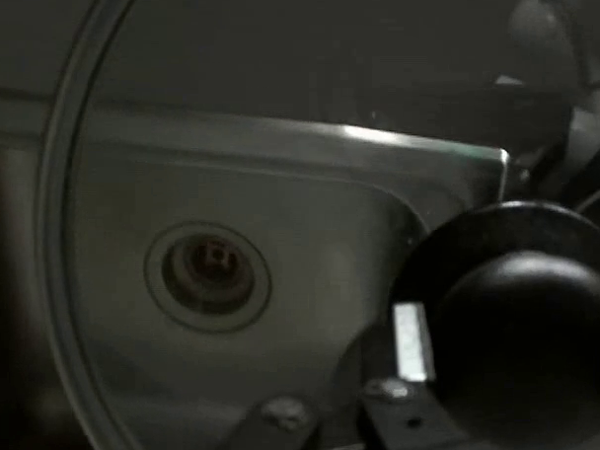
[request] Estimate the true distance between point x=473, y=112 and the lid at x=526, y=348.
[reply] 26.6 centimeters
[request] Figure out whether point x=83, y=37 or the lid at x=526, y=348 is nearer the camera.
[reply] the lid at x=526, y=348
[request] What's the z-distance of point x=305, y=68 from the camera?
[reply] 40.1 centimeters
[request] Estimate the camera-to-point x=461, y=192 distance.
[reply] 41.3 centimeters
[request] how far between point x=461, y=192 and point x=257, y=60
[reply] 13.5 centimeters
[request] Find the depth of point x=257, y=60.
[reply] 40.3 centimeters
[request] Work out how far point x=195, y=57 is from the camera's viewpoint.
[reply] 40.8 centimeters
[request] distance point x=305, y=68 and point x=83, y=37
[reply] 21.6 centimeters
